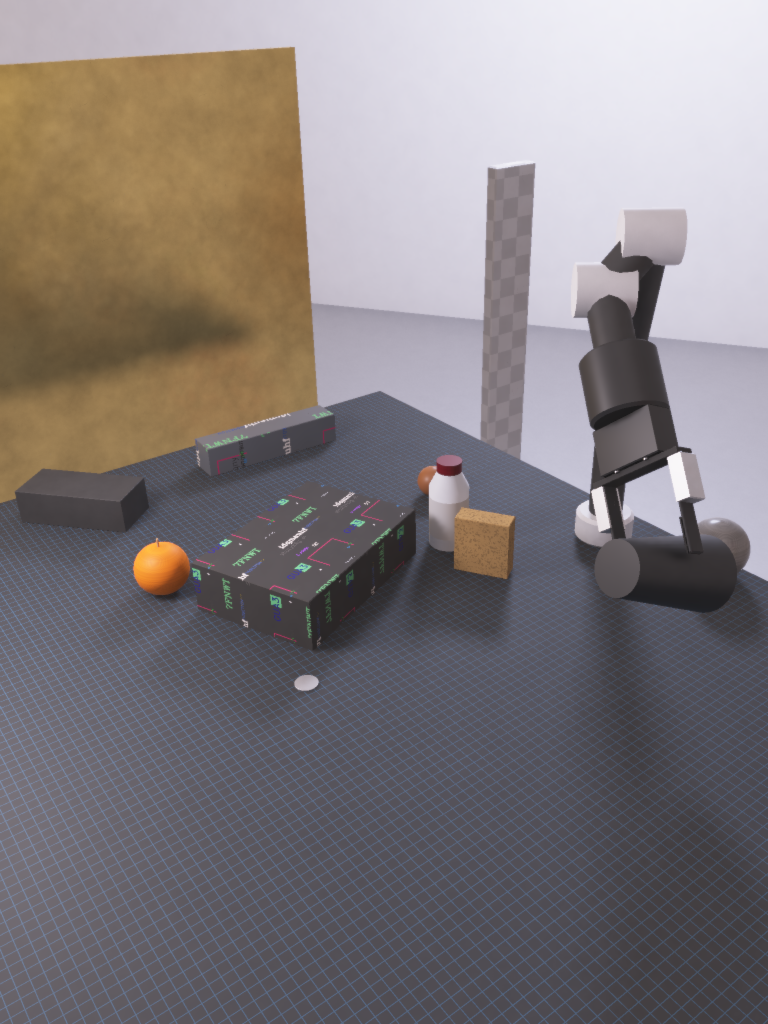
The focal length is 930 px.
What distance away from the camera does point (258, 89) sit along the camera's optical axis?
4.852 ft

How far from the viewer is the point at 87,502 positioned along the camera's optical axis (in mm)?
1165

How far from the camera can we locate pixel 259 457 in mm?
1337

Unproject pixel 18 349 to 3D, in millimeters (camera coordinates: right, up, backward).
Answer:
(-555, 247, -1412)

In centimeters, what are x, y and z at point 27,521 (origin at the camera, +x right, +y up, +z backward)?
(-46.1, -1.2, -120.2)

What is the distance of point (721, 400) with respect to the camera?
3.504 meters

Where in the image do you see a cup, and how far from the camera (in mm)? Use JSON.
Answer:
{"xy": [667, 572], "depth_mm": 777}

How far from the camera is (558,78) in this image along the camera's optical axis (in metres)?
3.819

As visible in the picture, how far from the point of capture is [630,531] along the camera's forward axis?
111.4 cm

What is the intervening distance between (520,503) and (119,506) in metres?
0.511

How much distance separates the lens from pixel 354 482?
4.198 feet

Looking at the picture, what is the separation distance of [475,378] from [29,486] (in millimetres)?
2750

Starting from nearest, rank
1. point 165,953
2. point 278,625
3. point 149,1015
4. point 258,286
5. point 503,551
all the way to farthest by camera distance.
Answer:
point 149,1015
point 165,953
point 278,625
point 503,551
point 258,286

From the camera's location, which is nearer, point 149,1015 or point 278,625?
point 149,1015

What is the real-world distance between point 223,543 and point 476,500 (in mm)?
363

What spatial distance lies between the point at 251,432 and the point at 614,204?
3.118 meters

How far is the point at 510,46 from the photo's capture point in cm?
383.4

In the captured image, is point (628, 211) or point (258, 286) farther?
point (258, 286)
